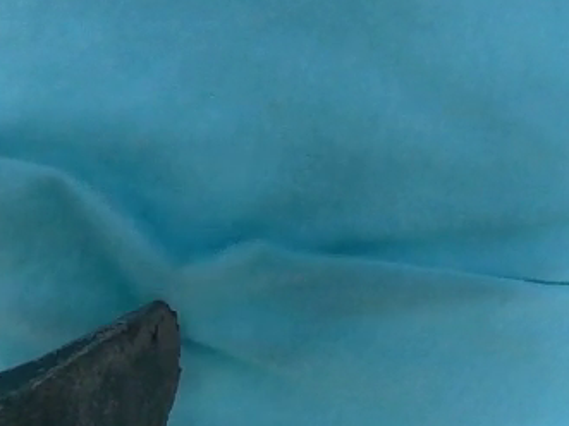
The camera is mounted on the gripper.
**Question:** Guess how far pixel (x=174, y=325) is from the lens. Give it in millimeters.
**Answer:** 152 mm.

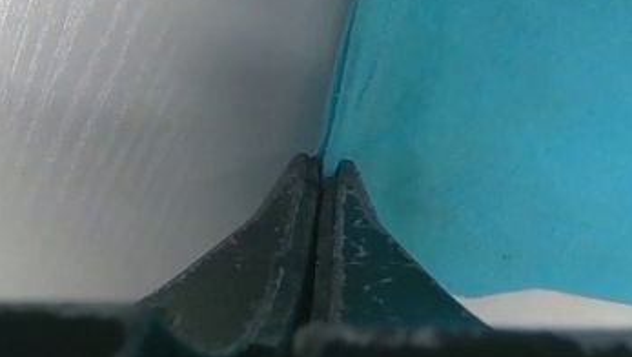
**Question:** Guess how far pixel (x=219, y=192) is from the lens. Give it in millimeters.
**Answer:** 163 mm.

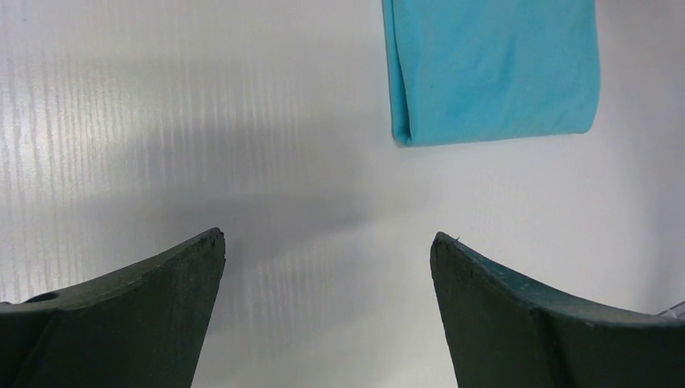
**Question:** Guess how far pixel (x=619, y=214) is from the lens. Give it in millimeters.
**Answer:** 386 mm.

